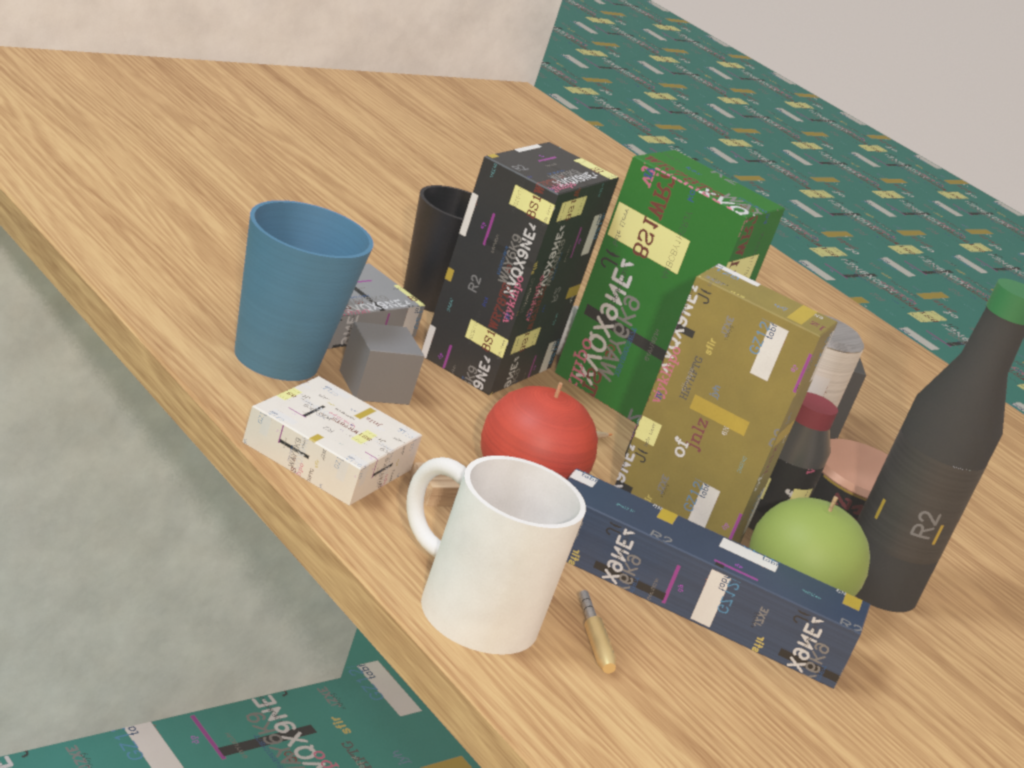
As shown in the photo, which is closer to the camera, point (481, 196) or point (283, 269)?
point (283, 269)

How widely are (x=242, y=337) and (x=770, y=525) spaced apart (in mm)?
377

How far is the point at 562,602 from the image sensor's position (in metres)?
0.991

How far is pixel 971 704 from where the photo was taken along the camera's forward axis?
40.66 inches

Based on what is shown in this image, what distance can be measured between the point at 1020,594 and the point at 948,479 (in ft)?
0.583

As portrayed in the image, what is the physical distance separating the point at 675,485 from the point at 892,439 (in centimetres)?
34.3

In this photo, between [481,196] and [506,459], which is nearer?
[506,459]

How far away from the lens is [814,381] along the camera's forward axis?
1.142 metres

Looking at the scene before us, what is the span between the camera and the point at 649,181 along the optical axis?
1.190 m

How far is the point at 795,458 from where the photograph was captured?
3.669 feet

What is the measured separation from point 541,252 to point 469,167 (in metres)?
0.495

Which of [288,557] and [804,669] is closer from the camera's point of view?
[804,669]

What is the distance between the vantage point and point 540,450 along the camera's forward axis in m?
1.046

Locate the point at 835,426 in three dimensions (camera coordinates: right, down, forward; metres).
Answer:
(0.253, 0.033, 1.288)

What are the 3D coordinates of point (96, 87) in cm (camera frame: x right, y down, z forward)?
(-38.1, -27.2, 151.0)

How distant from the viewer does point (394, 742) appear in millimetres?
2277

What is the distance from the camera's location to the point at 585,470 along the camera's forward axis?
1068 mm
